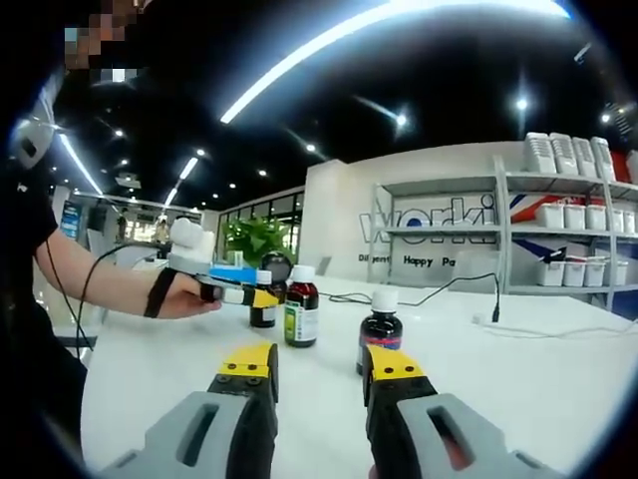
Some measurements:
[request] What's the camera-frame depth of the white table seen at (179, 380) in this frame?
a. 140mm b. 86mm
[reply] a.
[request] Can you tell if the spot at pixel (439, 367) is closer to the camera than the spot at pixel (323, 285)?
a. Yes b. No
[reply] a.
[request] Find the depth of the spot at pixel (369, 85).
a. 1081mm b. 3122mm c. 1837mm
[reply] c.
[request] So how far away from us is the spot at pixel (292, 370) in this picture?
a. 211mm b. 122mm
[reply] a.
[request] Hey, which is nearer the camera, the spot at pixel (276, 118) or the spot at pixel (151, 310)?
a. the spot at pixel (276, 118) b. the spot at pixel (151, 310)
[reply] b.
